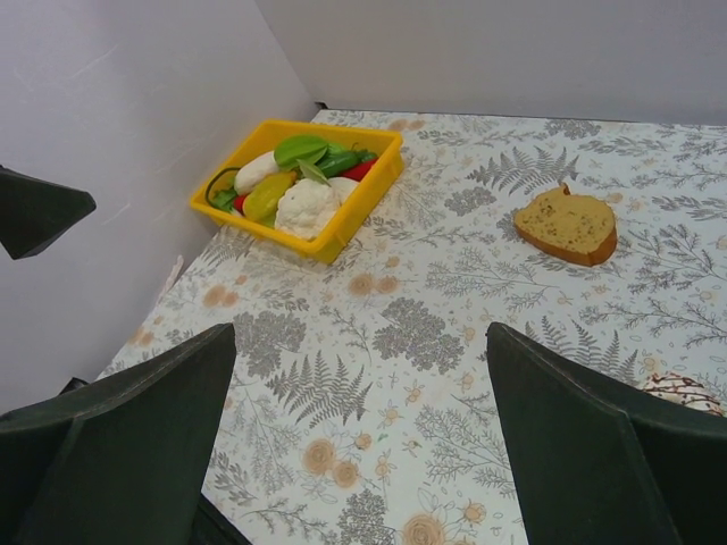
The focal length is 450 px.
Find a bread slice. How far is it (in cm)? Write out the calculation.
Pixel: (569, 226)
Edge pixels: (527, 206), (615, 245)
Apparent size = √((615 − 527)² + (245 − 206)²) = 96 px
Actual size ≈ 11.3 cm
Depth = focal length × actual size ÷ apparent size = 450 × 11.3 ÷ 96 = 53.0 cm
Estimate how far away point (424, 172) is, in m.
0.724
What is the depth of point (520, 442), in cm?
11.7
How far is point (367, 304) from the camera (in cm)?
61.3
